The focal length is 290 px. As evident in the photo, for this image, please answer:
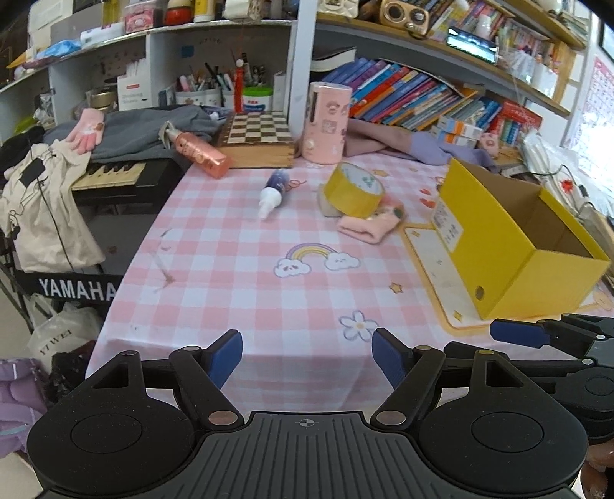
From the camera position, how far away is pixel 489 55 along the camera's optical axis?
0.50m

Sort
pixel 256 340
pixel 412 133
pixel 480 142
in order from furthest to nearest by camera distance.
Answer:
pixel 480 142, pixel 412 133, pixel 256 340

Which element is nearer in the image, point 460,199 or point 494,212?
point 494,212

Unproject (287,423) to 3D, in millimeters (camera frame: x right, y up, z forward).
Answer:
(-5, -36, 58)

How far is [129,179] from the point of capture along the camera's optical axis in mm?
421

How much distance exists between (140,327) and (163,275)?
0.07 meters

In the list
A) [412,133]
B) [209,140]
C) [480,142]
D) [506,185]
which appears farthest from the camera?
[480,142]

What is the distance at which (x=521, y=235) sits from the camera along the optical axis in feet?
0.78

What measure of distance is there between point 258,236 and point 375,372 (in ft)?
0.71

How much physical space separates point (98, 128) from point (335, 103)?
0.53 m

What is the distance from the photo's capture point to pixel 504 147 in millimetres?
757

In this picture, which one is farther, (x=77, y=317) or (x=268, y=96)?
(x=77, y=317)

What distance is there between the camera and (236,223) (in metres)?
0.38

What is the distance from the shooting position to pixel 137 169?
44.8 centimetres

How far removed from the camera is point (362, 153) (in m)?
0.62

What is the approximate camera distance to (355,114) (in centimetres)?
71.0

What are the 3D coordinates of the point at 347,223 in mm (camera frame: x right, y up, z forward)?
(53, 55, 379)

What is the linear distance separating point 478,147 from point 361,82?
40.8 centimetres

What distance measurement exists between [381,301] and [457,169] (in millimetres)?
230

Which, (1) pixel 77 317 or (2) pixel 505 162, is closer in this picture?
(2) pixel 505 162

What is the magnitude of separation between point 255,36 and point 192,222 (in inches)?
28.83

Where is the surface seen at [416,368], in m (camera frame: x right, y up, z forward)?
(0.034, -0.033, 0.083)

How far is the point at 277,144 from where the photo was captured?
19.13 inches
